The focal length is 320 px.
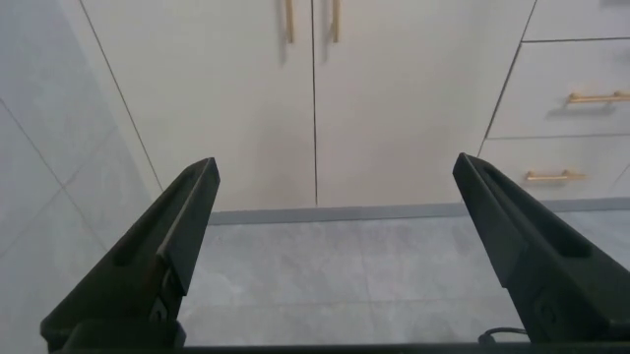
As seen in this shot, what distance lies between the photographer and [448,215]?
98.2 centimetres

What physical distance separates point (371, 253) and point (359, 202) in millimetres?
149

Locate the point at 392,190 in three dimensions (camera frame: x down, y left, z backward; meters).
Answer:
(0.028, -0.212, -0.862)

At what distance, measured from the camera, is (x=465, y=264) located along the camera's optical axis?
0.863 meters

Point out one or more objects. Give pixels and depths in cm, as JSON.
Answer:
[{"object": "cupboard doors", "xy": [320, 88], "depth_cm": 67.2}]

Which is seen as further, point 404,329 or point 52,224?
point 404,329

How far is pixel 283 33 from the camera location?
23.58 inches

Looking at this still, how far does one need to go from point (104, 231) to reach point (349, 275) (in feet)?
1.916

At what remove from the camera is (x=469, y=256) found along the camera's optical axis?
0.880 metres

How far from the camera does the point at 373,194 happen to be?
870mm

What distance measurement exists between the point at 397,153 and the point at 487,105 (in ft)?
0.725

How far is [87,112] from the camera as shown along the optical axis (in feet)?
2.046

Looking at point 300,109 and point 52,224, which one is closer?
point 52,224

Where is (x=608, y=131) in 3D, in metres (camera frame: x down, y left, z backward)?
(-0.116, -0.706, -0.755)

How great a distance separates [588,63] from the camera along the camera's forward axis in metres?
0.647

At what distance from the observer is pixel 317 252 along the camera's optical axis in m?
0.906

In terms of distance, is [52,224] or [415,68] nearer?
[52,224]

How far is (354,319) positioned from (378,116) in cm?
48.0
